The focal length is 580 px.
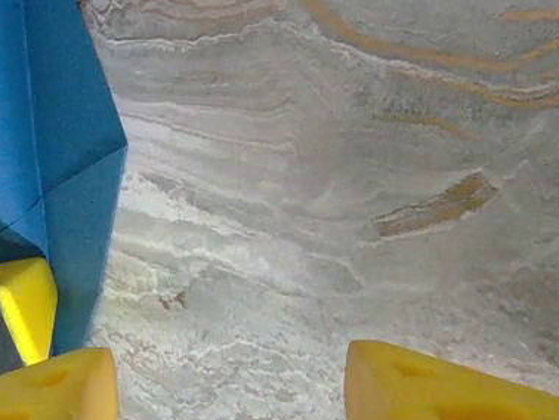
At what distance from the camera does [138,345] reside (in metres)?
0.18

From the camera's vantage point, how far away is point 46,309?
0.588ft

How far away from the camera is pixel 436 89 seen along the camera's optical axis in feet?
0.34

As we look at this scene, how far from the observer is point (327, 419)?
13.8cm

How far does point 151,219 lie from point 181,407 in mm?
56

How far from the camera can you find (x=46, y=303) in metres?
0.18

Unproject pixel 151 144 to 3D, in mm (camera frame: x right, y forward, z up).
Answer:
(-34, 152, 18)

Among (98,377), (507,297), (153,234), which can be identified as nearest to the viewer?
(98,377)

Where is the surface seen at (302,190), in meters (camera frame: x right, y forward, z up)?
(0.005, 0.127, 0.005)

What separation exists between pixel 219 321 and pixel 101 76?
0.248 ft

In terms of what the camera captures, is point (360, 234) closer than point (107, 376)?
No

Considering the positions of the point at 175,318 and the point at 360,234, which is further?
the point at 175,318

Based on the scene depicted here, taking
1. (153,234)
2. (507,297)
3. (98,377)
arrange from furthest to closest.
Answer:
(153,234), (507,297), (98,377)

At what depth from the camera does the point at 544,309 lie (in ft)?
0.34

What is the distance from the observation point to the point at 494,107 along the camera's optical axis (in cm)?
10.0

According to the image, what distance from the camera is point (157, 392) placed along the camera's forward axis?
0.577ft

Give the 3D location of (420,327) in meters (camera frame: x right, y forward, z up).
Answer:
(0.027, 0.118, -0.023)

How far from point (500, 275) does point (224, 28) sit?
77 mm

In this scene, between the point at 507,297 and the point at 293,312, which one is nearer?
the point at 507,297

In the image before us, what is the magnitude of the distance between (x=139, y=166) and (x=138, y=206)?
0.01m

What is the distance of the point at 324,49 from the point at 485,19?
31mm

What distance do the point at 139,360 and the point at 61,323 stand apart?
34mm

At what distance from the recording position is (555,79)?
0.09m
